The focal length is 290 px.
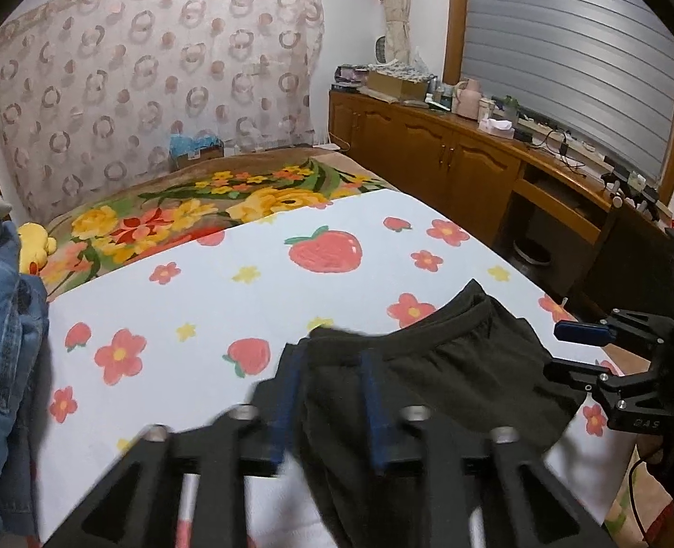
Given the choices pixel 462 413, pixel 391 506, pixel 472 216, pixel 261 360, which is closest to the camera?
pixel 391 506

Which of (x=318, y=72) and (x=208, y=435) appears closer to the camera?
(x=208, y=435)

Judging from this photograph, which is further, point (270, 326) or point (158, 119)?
point (158, 119)

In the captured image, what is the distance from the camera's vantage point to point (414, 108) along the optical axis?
1388 mm

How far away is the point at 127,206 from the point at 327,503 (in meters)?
1.16

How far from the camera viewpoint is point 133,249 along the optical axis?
0.71 meters

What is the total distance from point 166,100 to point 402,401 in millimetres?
1944

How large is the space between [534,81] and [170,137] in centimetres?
212.6

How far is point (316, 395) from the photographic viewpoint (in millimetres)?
168

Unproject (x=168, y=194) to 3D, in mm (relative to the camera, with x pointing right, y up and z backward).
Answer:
(-631, 308, -957)

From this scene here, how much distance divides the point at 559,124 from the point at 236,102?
1.86 m

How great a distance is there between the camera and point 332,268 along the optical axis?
11.09 inches

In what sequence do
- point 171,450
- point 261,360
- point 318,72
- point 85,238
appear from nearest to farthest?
point 171,450
point 261,360
point 85,238
point 318,72

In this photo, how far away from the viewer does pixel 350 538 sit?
11.0cm

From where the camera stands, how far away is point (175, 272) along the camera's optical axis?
26.1cm

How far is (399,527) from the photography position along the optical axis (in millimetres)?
109

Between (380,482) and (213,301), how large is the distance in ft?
0.63

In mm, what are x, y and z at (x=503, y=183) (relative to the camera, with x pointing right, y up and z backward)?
(721, 398, -1096)

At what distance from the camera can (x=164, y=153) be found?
1507mm

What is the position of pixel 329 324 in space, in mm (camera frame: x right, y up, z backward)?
(-6, -39, -230)

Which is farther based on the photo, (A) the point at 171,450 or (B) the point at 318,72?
(B) the point at 318,72

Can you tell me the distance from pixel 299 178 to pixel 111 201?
780 millimetres

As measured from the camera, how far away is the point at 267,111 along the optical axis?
169.0 cm
